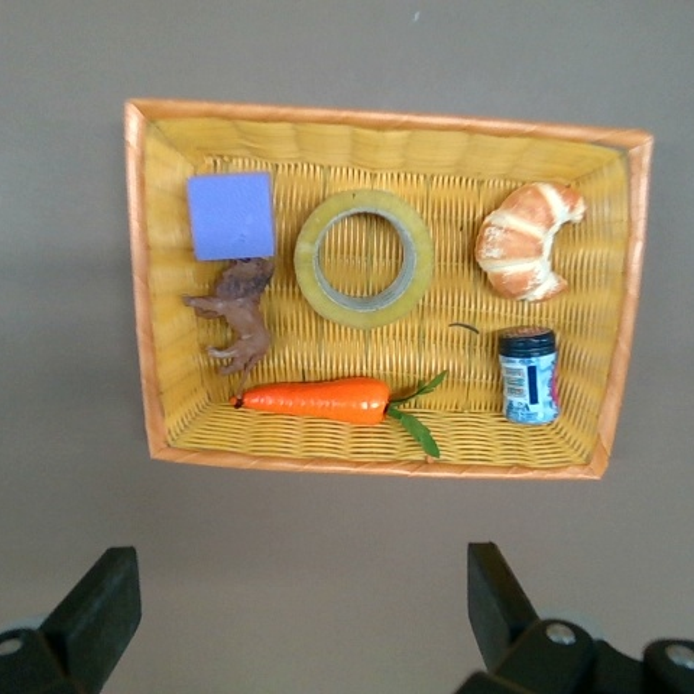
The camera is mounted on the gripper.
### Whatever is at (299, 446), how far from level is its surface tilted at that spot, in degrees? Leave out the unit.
61

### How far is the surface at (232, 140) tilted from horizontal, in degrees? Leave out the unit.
69

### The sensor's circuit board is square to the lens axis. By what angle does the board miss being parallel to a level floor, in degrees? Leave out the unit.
13

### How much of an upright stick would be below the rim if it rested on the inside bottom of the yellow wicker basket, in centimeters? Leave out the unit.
7.0

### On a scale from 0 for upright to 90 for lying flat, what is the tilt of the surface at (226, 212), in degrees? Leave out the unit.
85

